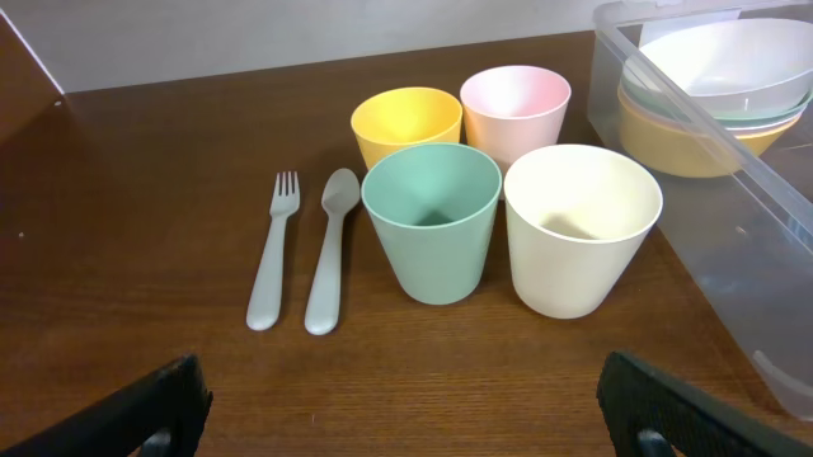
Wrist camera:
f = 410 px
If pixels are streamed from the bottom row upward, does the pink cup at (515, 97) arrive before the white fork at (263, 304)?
no
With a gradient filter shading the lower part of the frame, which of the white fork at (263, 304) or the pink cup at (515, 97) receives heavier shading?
the white fork
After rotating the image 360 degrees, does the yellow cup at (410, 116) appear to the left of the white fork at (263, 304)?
no
